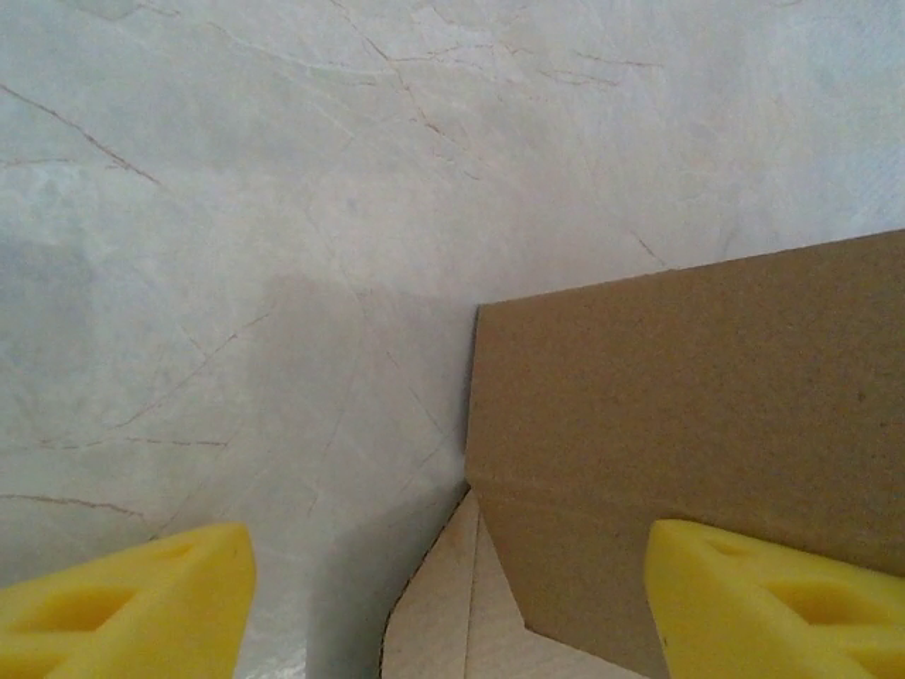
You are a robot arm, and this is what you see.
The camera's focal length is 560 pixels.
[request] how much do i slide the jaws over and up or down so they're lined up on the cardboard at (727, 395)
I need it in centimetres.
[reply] 4.2 cm to the right, 2.9 cm up
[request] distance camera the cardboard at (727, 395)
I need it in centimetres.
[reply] approx. 8.3 cm
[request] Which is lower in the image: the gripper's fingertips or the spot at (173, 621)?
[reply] the spot at (173, 621)
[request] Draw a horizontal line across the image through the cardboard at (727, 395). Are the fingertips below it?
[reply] yes
